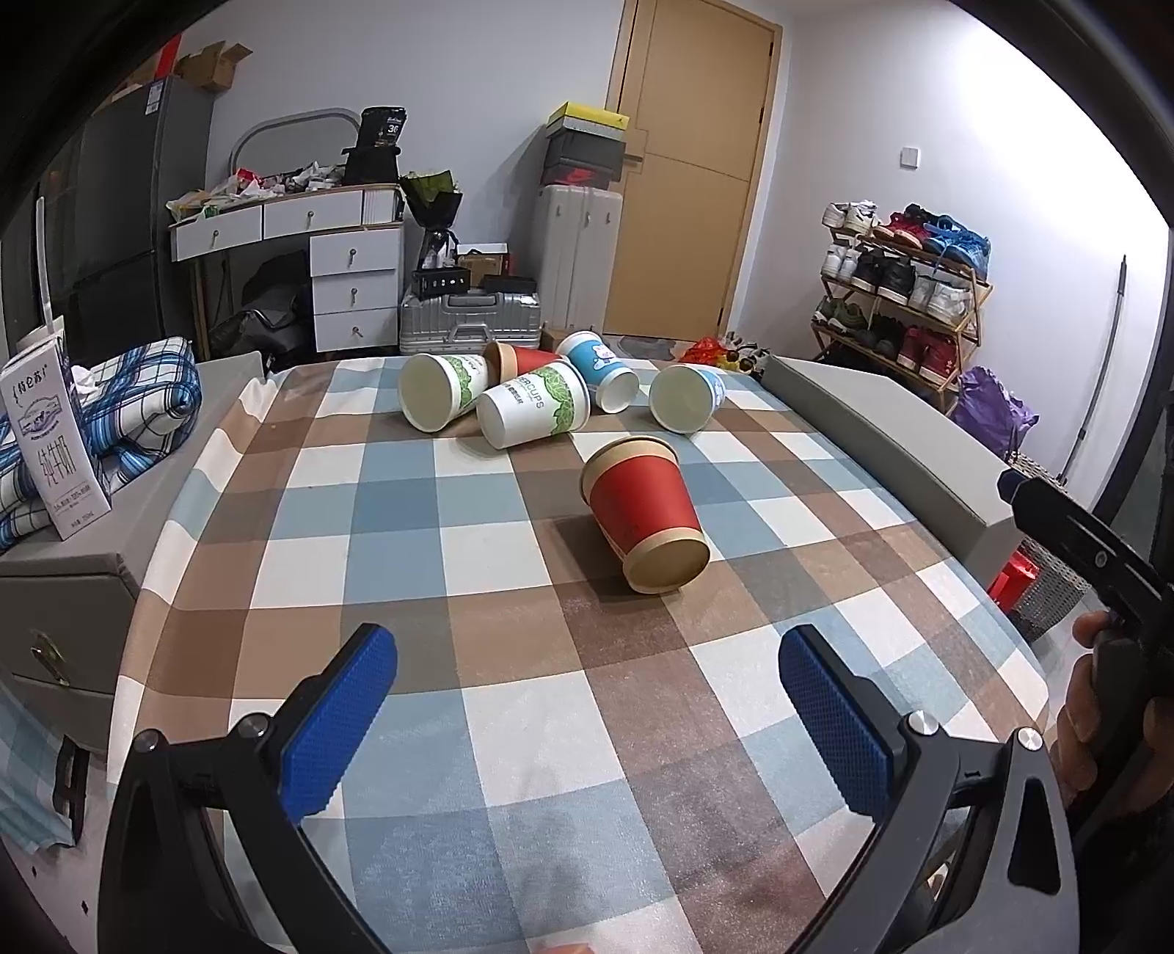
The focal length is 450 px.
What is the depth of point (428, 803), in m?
0.152
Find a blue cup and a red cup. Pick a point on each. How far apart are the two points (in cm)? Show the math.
Blue cup: pixel (613, 385), depth ≈ 45.9 cm
Red cup: pixel (633, 488), depth ≈ 27.2 cm
Difference across the image ≈ 11.3 cm
Depth difference = 45.9 - 27.2 = 18.7 cm
Distance = √(difference across the image² + depth difference²) = √(11.3² + 18.7²) = 21.8 cm
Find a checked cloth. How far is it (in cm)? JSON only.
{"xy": [596, 763], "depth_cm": 18.3}
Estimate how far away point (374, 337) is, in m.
1.492
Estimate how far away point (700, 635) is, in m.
0.254
